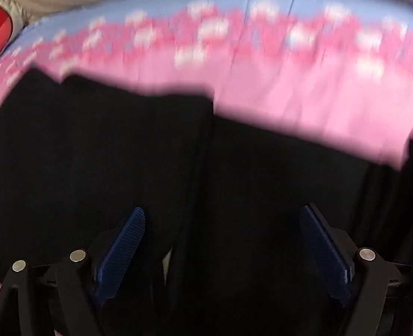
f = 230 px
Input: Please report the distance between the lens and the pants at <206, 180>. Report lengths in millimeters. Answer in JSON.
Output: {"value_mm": 144}
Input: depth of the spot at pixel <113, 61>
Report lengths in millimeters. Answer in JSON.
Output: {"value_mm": 243}
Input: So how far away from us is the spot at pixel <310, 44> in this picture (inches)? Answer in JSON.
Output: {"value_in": 7.8}
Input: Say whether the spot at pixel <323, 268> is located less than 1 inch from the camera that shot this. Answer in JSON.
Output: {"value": false}
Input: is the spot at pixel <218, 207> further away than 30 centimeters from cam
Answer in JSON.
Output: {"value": false}
